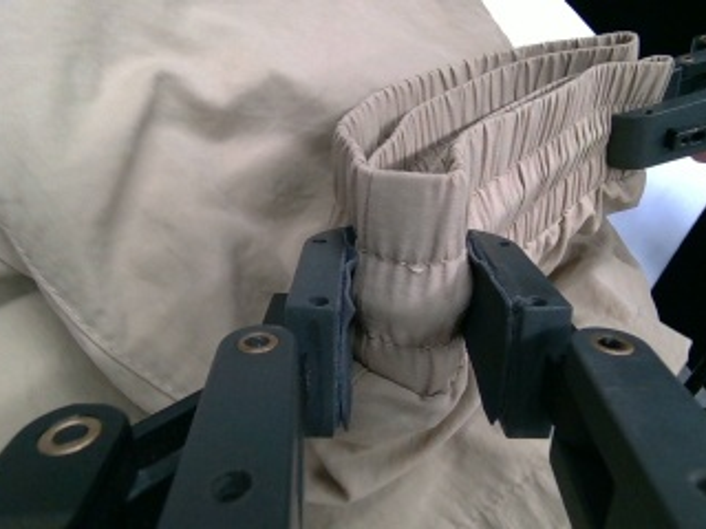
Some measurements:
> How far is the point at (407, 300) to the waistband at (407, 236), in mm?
Around 13 mm
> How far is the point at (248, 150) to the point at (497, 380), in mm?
Around 100 mm
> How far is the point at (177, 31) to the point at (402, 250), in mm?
Around 103 mm
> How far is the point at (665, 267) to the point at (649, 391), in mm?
Around 287 mm
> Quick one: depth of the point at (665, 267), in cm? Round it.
Around 30 cm
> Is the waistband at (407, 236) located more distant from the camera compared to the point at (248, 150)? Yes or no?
No
